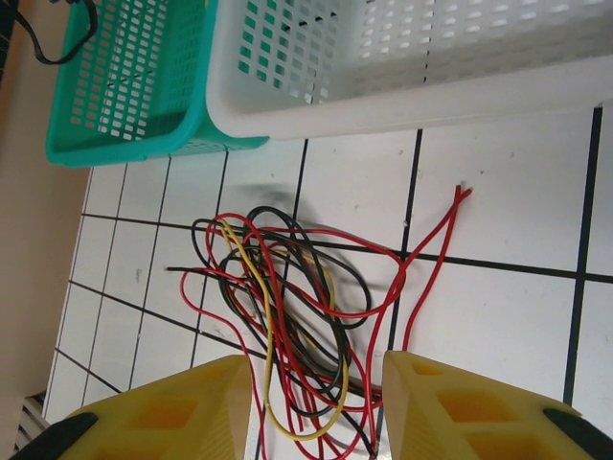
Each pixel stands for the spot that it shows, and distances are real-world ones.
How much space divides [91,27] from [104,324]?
1.146 feet

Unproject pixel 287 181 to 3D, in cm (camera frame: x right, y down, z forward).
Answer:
(-1.6, -4.6, 33.0)

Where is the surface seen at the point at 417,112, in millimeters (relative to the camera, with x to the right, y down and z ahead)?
(46, -50, 155)

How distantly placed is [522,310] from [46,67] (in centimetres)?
69.1

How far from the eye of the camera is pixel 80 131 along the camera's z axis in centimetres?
40.9

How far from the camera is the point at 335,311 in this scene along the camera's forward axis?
267 mm

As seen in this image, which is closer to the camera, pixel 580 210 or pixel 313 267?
pixel 580 210

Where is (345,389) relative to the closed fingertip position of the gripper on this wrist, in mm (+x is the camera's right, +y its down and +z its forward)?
(24, 68, 156)

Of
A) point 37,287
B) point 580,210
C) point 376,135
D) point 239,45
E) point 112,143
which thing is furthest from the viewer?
point 37,287

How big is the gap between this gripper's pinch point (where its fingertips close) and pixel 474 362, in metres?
0.168

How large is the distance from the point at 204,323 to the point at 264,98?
0.223 metres

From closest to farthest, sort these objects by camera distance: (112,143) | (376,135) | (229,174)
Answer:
(376,135) < (229,174) < (112,143)

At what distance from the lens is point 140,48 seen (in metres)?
0.450

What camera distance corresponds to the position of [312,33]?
0.939 ft

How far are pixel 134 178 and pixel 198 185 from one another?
13.5 centimetres

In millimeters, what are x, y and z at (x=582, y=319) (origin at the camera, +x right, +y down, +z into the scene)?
(145, 45, 196)

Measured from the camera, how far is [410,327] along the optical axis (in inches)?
9.58

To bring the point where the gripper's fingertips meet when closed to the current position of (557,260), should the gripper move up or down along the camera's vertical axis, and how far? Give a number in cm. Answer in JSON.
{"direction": "up", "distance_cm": 2.0}

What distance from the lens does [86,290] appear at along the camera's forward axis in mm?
520

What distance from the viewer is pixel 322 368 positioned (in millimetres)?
279

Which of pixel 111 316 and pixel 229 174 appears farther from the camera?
pixel 111 316

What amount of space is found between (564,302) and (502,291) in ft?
0.100

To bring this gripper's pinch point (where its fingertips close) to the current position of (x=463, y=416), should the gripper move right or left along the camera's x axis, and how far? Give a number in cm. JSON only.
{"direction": "right", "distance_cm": 2.8}

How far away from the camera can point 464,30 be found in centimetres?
25.1

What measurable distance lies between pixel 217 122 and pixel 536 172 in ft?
0.628

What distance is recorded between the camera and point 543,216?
0.213 metres

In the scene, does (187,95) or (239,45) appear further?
(187,95)
